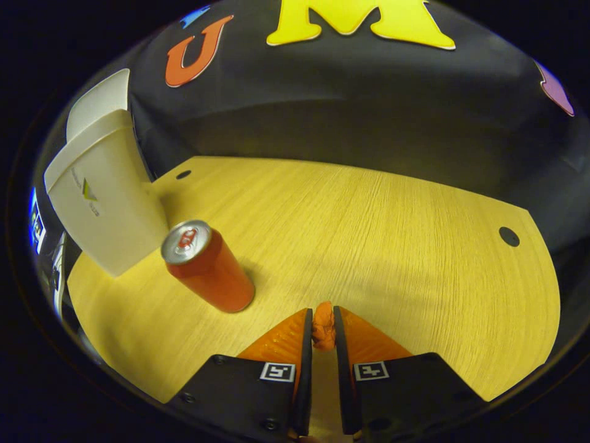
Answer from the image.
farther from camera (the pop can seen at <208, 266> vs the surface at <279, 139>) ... surface at <279, 139>
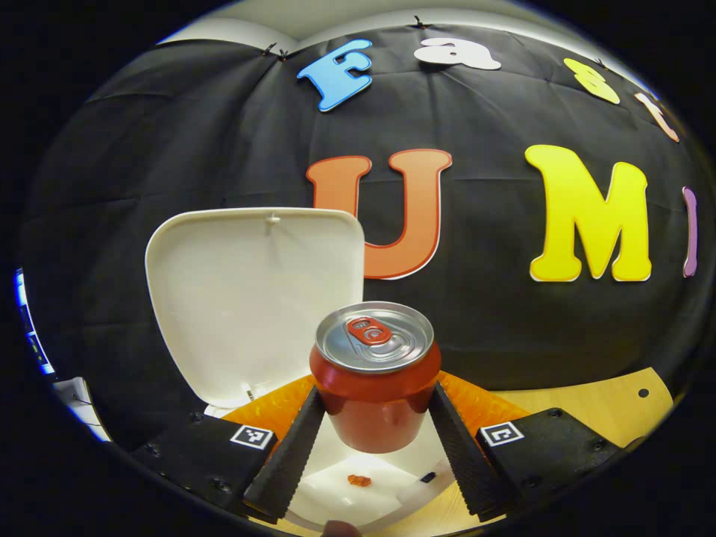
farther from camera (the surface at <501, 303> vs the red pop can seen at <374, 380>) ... surface at <501, 303>
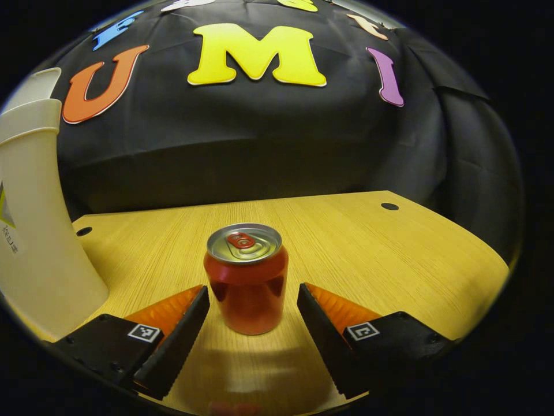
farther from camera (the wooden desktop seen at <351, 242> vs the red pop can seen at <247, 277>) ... wooden desktop
